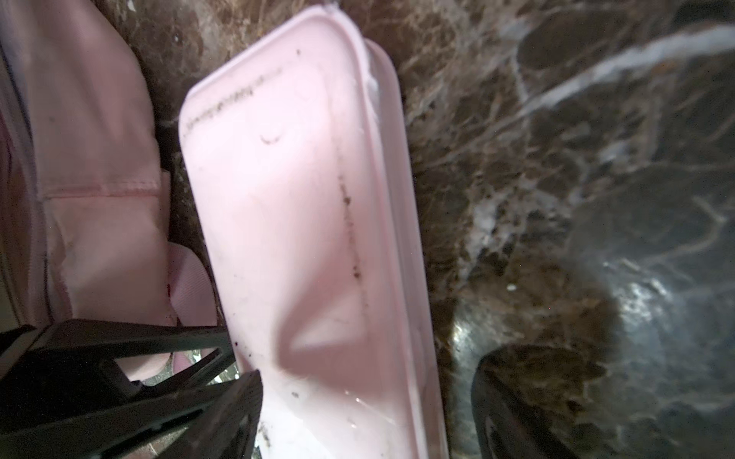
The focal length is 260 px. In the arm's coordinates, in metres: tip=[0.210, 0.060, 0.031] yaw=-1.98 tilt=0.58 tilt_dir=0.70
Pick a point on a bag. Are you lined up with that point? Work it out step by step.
Bag: pixel (79, 159)
Where the gripper would land: (361, 385)
Error right in the picture: about -0.154 m
Error up in the picture: about 0.079 m
Picture right, in the arm's axes = (cos(yaw), sin(yaw)) = (cos(-1.98), sin(-1.98)) = (-0.398, -0.917)
Picture up, in the arm's axes = (-sin(yaw), cos(yaw)) = (0.917, -0.398)
Move = error right * picture right + error up * picture up = -0.154 * (-0.398, -0.917) + 0.079 * (0.917, -0.398) = (0.134, 0.110) m
Target = tip + move = (0.210, 0.060) + (0.134, 0.110) = (0.344, 0.170) m
Length of the move = sqrt(0.134^2 + 0.110^2) = 0.173 m
Lined up (within 0.02 m)? 0.173 >= 0.02, so no
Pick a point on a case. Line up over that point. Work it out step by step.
Case: pixel (298, 218)
Where the gripper would land: (361, 385)
Error right in the picture: about -0.018 m
Error up in the picture: about 0.057 m
Picture right, in the arm's axes = (cos(yaw), sin(yaw)) = (cos(-1.98), sin(-1.98)) = (-0.398, -0.917)
Picture up, in the arm's axes = (-sin(yaw), cos(yaw)) = (0.917, -0.398)
Move = error right * picture right + error up * picture up = -0.018 * (-0.398, -0.917) + 0.057 * (0.917, -0.398) = (0.059, -0.006) m
Target = tip + move = (0.210, 0.060) + (0.059, -0.006) = (0.269, 0.054) m
Length of the move = sqrt(0.059^2 + (-0.006)^2) = 0.059 m
Lined up already (within 0.02 m)? 0.059 >= 0.02, so no
